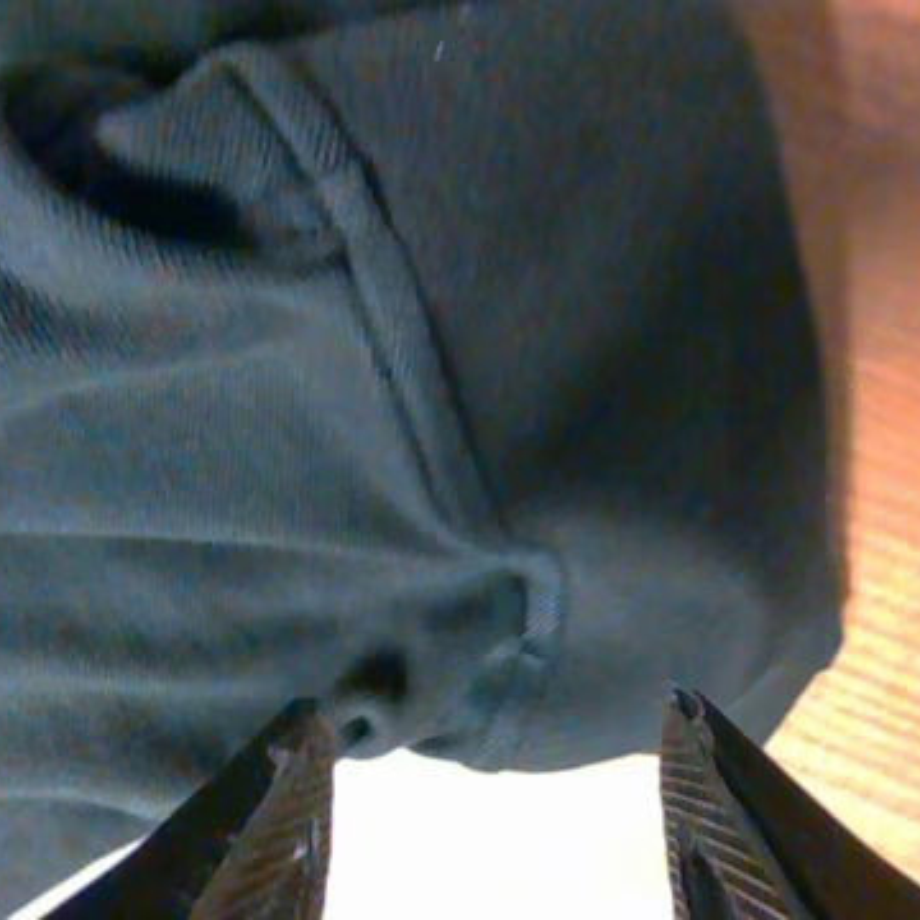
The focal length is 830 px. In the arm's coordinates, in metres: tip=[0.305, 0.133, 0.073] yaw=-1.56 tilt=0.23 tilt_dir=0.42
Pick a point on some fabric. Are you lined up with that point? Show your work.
Fabric: at (251, 384)
Where the gripper would land: (527, 542)
Error right in the picture ~ -0.059 m
Error up in the picture ~ 0.032 m
Picture right, in the arm's axes = (cos(yaw), sin(yaw)) = (cos(-1.56), sin(-1.56)) = (0.011, -1.000)
Picture up, in the arm's axes = (-sin(yaw), cos(yaw)) = (1.000, 0.011)
Move = error right * picture right + error up * picture up = -0.059 * (0.011, -1.000) + 0.032 * (1.000, 0.011) = (0.031, 0.059) m
Goal = tip + move = (0.305, 0.133) + (0.031, 0.059) = (0.336, 0.192) m
Distance to move = sqrt(0.031**2 + 0.059**2) = 0.067 m
Lined up (within 0.02 m)? 0.067 >= 0.02, so no
